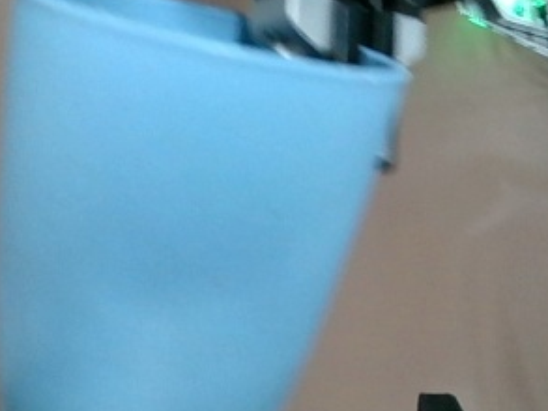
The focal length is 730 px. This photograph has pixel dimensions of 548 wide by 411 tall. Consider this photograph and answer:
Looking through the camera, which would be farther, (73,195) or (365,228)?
(365,228)

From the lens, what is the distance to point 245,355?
129mm

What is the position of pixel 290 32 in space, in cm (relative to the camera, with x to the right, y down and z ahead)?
(0.3, -3.4, 13.8)

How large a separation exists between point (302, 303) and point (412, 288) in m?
0.615

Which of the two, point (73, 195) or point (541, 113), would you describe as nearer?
point (73, 195)

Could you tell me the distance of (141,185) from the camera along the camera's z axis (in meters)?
0.108

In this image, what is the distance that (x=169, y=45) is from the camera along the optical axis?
97 millimetres

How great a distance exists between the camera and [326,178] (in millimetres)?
115

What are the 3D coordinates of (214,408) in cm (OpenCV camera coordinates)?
(-1.1, 3.6, 13.4)

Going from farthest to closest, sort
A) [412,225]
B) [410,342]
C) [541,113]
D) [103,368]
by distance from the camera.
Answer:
[541,113]
[412,225]
[410,342]
[103,368]

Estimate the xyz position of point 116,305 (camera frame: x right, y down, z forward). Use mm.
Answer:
(-26, 16, 121)

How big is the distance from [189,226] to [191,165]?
0.011m

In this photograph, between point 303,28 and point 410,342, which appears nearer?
point 303,28

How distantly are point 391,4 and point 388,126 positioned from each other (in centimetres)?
3.7

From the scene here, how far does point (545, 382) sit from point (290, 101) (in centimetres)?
74.0

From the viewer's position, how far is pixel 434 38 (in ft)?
2.887

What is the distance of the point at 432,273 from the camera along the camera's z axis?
0.744 metres

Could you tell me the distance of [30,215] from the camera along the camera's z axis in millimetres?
120

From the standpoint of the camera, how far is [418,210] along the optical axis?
0.766 m

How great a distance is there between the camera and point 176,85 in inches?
3.92

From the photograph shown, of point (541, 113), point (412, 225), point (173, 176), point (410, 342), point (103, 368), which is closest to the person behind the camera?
point (173, 176)

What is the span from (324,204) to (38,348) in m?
0.059

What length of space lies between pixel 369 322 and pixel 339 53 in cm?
56.7
